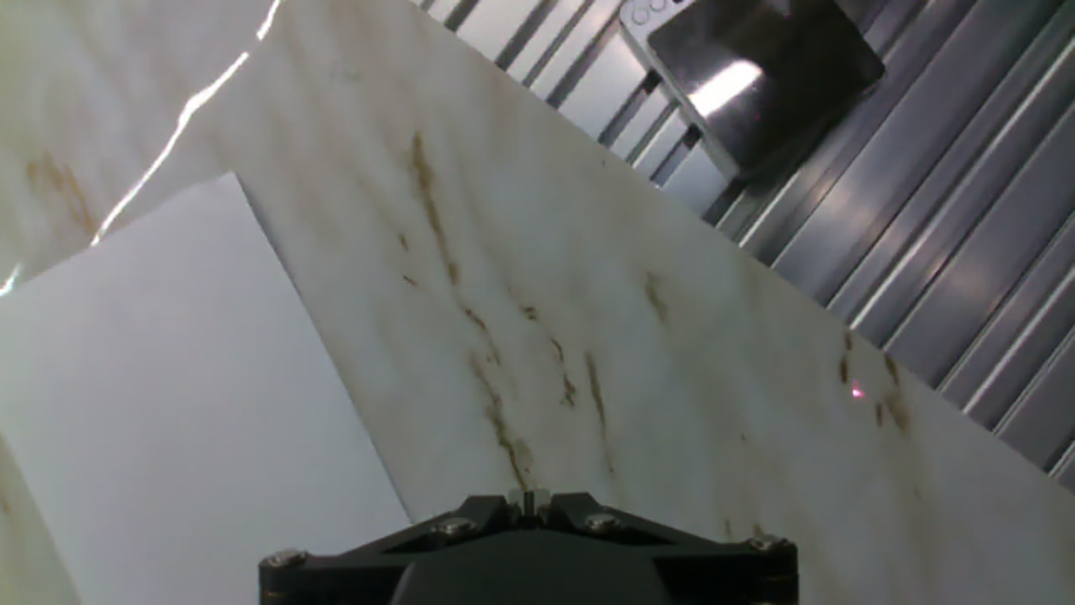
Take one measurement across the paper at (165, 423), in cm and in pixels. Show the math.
Physical span ≈ 20.7 cm
Opposite edges: (31, 491), (321, 346)
Span in pixels = √((321 - 31)² + (491 - 346)²) = 324 px
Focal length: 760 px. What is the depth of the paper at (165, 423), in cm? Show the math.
Depth = focal length × physical span / span in pixels = 760 × 20.7 / 324 = 48.6 cm
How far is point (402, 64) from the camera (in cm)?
46.9
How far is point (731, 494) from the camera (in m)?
0.445
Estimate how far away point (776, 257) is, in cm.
45.0
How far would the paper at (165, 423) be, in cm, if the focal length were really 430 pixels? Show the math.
Depth = focal length × physical span / span in pixels = 430 × 20.7 / 324 = 27.5 cm
